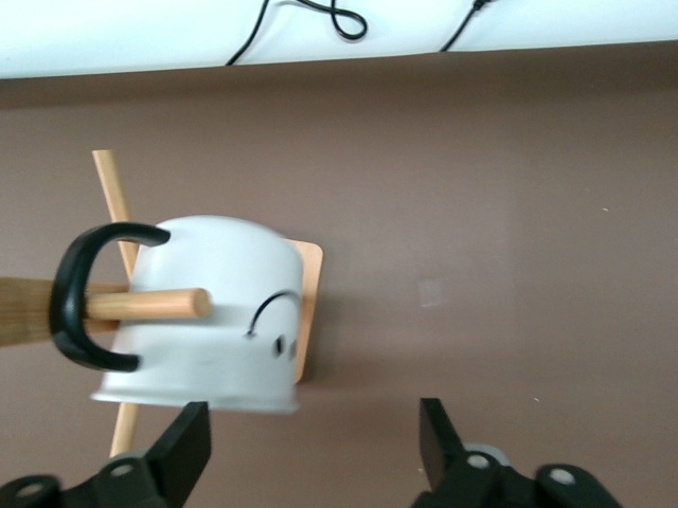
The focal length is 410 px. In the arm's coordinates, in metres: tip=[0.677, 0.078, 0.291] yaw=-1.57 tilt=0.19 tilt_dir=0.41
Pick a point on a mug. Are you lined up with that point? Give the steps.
Mug: pixel (228, 344)
Spot straight below the gripper: (354, 336)
Error right in the picture ≈ -0.036 m
Error up in the picture ≈ 0.027 m
Picture right, in the arm's axes = (cos(yaw), sin(yaw)) = (cos(-1.57), sin(-1.57)) = (0.001, -1.000)
Picture up, in the arm's axes = (-sin(yaw), cos(yaw)) = (1.000, 0.001)
Move = error right × picture right + error up × picture up = -0.036 × (0.001, -1.000) + 0.027 × (1.000, 0.001) = (0.027, 0.036) m
Target = tip + move = (0.677, 0.078) + (0.027, 0.036) = (0.704, 0.114) m
Length of the move = √(0.027² + 0.036²) = 0.045 m
Lined up (within 0.02 m)? 0.045 ≥ 0.02, so no
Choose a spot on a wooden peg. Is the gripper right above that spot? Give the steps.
Wooden peg: pixel (147, 306)
Spot straight below the gripper: (354, 336)
Error right in the picture ≈ -0.055 m
Error up in the picture ≈ 0.044 m
Picture right, in the arm's axes = (cos(yaw), sin(yaw)) = (cos(-1.57), sin(-1.57)) = (0.001, -1.000)
Picture up, in the arm's axes = (-sin(yaw), cos(yaw)) = (1.000, 0.001)
Move = error right × picture right + error up × picture up = -0.055 × (0.001, -1.000) + 0.044 × (1.000, 0.001) = (0.044, 0.055) m
Target = tip + move = (0.677, 0.078) + (0.044, 0.055) = (0.721, 0.133) m
Length of the move = √(0.044² + 0.055²) = 0.070 m
Lined up (within 0.02 m)? 0.070 ≥ 0.02, so no
